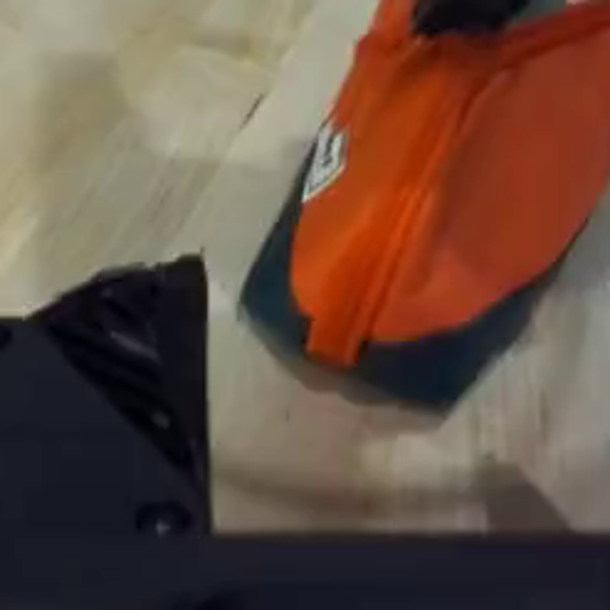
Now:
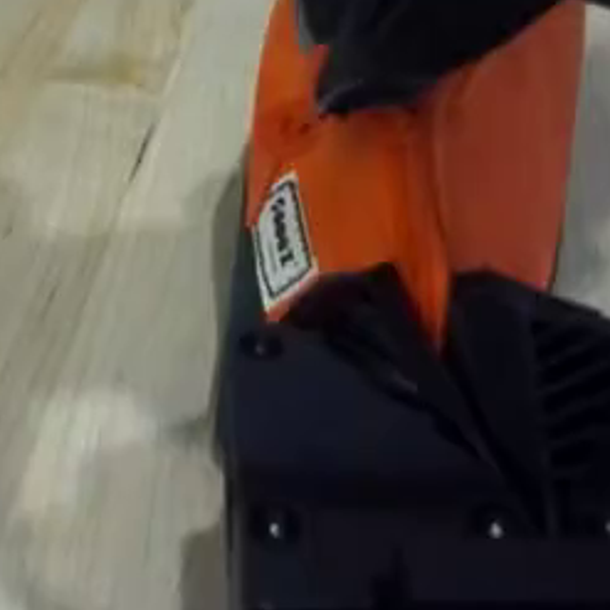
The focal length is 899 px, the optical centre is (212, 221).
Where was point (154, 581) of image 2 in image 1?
[219, 409]
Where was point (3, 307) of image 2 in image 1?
[125, 197]
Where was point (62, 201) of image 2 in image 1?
[183, 132]
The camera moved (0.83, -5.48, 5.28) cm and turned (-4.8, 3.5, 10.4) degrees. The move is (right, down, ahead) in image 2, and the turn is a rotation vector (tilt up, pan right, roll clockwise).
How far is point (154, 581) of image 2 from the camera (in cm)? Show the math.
In image 1: (219, 409)
Lens distortion: small
Without the rotation = (219, 409) rotated by (4.8, -3.5, -10.4) degrees = (191, 333)
Parallax in y = 333 − 581 = -248 px
Pixels from centre = 333 − 221 = 112 px
Depth = (focal length × move down − pixels from centre × move ahead) ÷ parallax = (899 × (-5.48) − 112 × 5.28) ÷ (-248) = (-4926.52 − 591.36) ÷ (-248) = -5517.88 ÷ (-248) = 22.2 cm
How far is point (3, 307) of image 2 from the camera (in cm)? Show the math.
In image 1: (125, 197)
Lens distortion: small
Without the rotation = (125, 197) rotated by (4.8, -3.5, -10.4) degrees = (59, 143)
Parallax in y = 143 − 307 = -164 px
Pixels from centre = 143 − 221 = -78 px
Depth = (focal length × move down − pixels from centre × move ahead) ÷ parallax = (899 × (-5.48) − (-78) × 5.28) ÷ (-164) = (-4926.52 − (-411.84)) ÷ (-164) = -4514.68 ÷ (-164) = 27.5 cm
